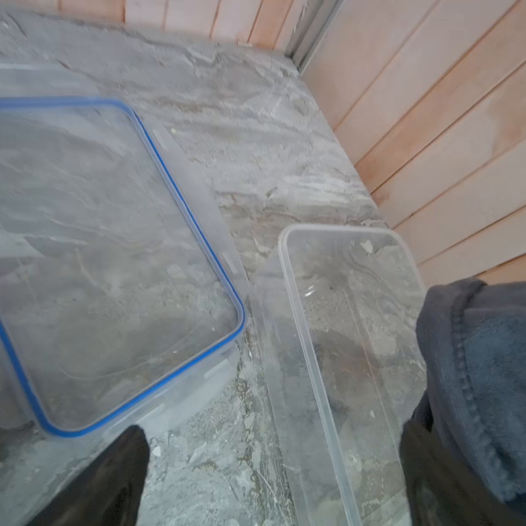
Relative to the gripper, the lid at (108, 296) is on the left.
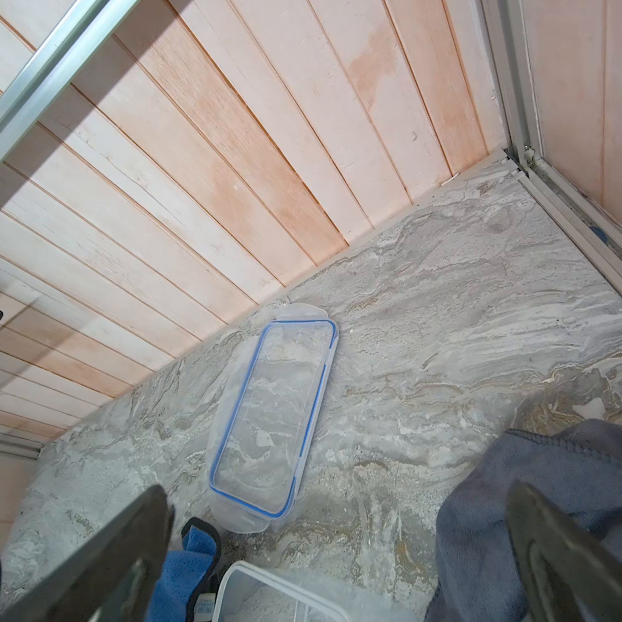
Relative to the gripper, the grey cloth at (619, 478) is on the right.
